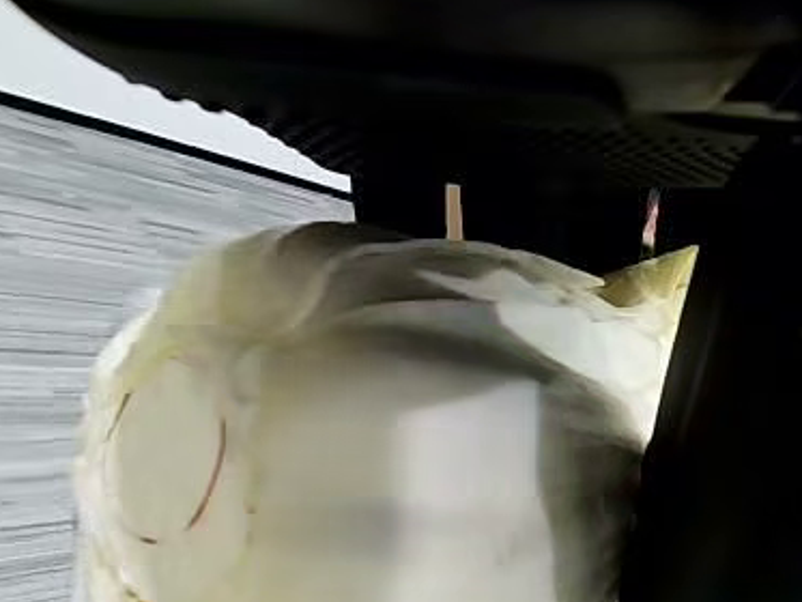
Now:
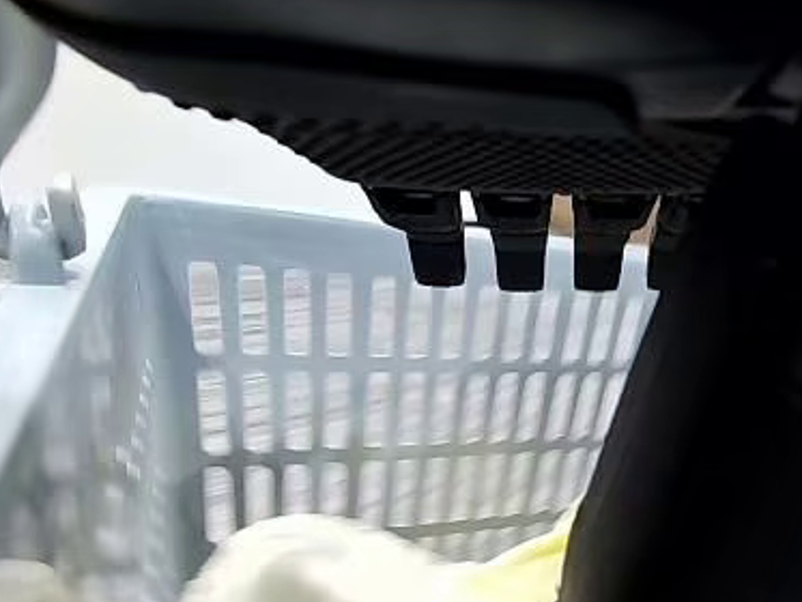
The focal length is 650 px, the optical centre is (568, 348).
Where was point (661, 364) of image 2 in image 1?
on the gripper
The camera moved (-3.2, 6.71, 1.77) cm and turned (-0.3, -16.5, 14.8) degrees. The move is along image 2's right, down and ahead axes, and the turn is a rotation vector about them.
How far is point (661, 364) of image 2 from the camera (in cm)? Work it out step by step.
Match in image 1: it moves with the camera, so can't triangulate
Depth ≈ 6.4 cm
